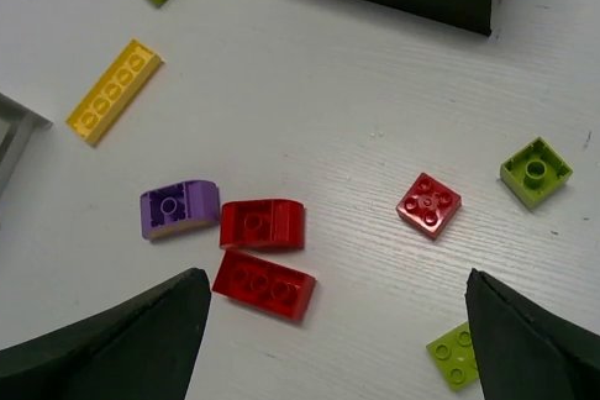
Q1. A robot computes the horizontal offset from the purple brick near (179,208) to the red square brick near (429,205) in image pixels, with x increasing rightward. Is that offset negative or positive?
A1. positive

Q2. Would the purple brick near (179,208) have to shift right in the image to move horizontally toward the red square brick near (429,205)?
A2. yes

